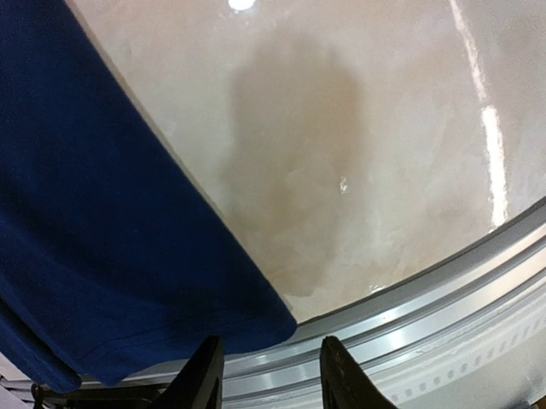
**Is the point at 332,367 further away from the camera than the point at 316,229?**
No.

**Could you figure out which of the point at 80,210 and the point at 92,11 is farther away?**
The farther one is the point at 80,210.

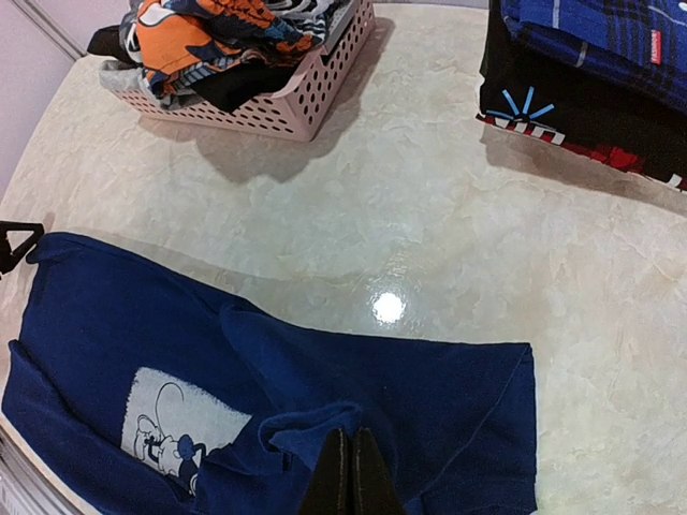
**Is the point at 442,21 further away from the camera than the point at 77,119?**
No.

**Could you figure out which of the point at 497,88 and the point at 92,457 is farther away?**
The farther one is the point at 92,457.

